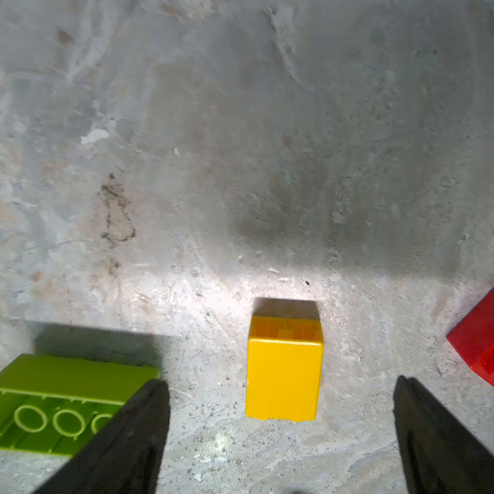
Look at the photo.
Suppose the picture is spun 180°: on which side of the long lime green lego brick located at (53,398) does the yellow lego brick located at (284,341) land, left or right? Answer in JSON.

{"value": "left"}

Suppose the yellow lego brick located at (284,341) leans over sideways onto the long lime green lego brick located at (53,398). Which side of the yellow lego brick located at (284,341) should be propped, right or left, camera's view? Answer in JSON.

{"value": "left"}

